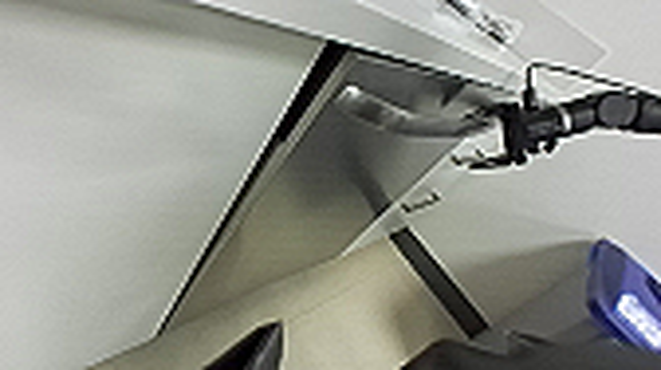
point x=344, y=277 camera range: 1.322 m
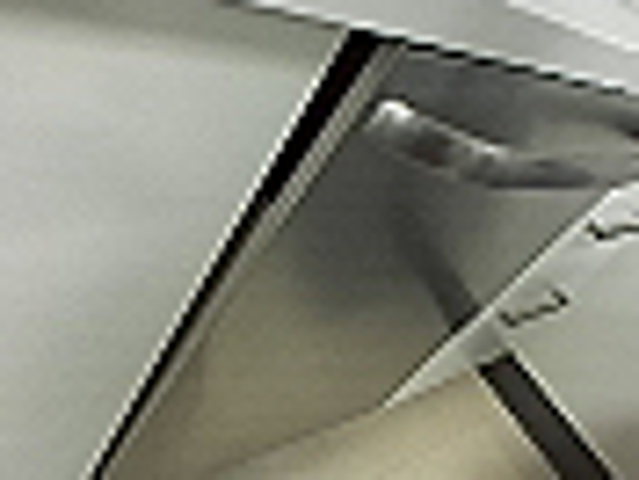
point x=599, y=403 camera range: 1.408 m
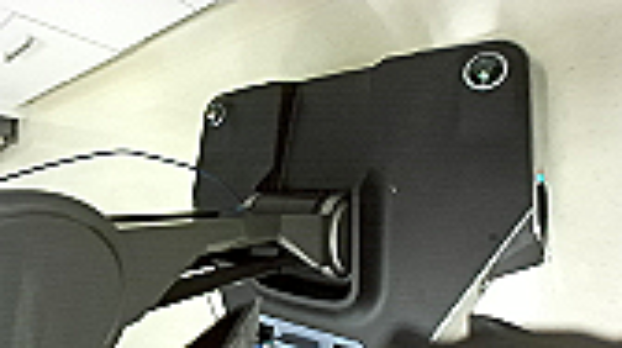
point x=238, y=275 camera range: 0.369 m
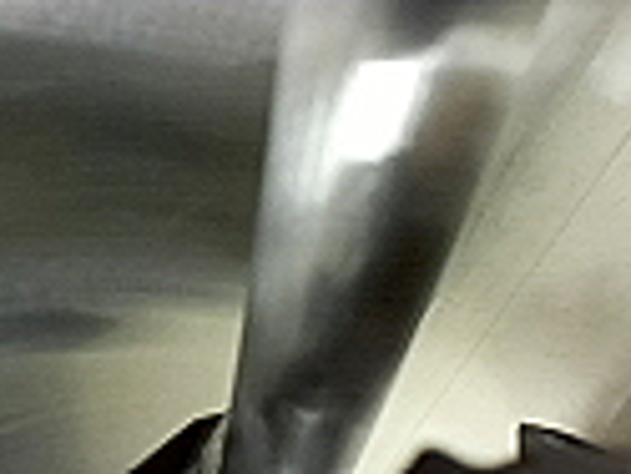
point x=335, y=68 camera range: 0.090 m
